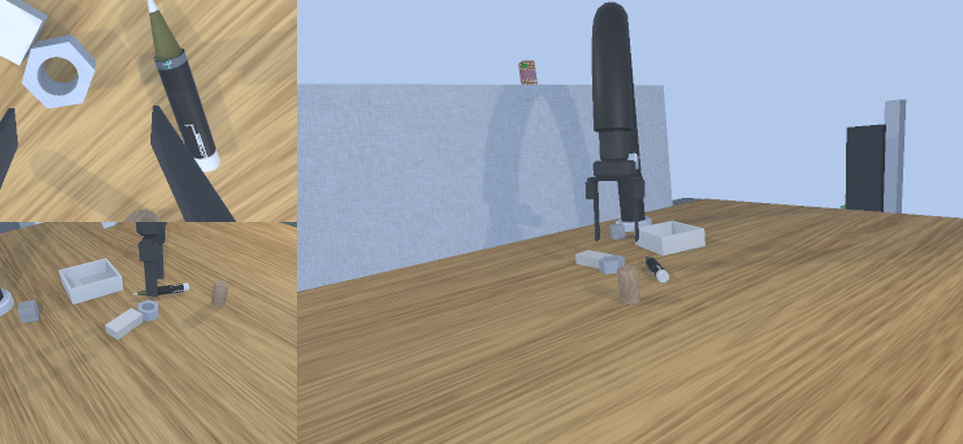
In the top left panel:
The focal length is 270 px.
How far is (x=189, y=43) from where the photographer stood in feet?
0.57

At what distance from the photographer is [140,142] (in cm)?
20.2

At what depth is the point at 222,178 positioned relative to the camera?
228 millimetres

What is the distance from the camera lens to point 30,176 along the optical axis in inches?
7.91

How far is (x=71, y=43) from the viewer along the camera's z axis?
0.14 metres

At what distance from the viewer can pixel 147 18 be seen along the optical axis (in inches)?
6.30

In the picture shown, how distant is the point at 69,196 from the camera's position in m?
0.22

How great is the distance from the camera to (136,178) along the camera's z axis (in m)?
0.22
